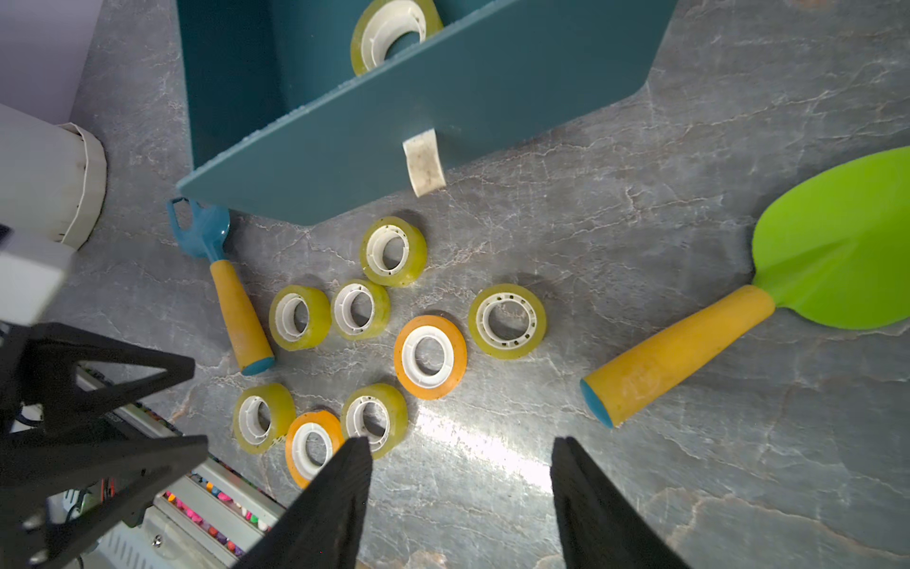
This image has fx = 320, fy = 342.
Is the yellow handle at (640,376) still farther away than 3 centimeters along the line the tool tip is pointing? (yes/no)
Yes
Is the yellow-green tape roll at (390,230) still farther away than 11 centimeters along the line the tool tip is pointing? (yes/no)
Yes
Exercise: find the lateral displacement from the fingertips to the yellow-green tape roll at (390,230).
Left by 0.051 meters
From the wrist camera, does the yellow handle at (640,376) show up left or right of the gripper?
Right
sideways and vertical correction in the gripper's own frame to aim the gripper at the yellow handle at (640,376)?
Right by 0.089 meters / down by 0.023 meters
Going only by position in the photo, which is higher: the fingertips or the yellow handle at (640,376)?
The yellow handle at (640,376)
